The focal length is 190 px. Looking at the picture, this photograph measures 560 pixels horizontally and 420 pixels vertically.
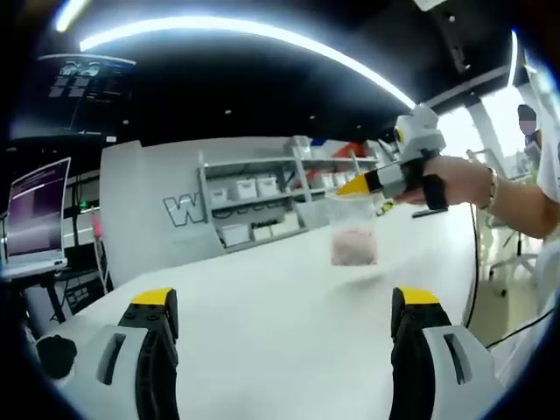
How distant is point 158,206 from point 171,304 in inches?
111.28

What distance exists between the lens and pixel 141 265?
192.2 centimetres

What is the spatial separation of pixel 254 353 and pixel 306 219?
1465mm

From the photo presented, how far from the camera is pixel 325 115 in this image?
330.2 cm

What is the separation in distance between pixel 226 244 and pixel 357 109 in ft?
11.76

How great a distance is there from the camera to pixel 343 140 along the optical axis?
4.45 metres

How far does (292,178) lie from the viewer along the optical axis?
3.55 metres

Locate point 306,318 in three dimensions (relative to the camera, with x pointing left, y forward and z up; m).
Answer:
(-0.028, 0.196, -0.128)

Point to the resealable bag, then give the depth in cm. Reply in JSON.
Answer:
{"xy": [353, 229], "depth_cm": 23.4}

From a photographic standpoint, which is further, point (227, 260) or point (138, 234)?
point (138, 234)

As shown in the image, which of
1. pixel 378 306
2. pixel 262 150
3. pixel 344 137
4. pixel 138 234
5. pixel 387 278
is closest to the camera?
pixel 378 306

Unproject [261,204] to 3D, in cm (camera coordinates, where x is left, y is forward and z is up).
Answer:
(37.7, 315.1, 11.2)

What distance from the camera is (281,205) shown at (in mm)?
3385

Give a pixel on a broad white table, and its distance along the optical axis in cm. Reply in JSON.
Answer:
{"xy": [262, 306], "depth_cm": 25.7}

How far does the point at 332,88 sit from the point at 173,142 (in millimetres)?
2825

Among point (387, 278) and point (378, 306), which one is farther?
point (387, 278)

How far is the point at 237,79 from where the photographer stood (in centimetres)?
195.4

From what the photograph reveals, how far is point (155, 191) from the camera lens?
2.30 metres

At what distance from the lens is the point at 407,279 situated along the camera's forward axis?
20.1cm
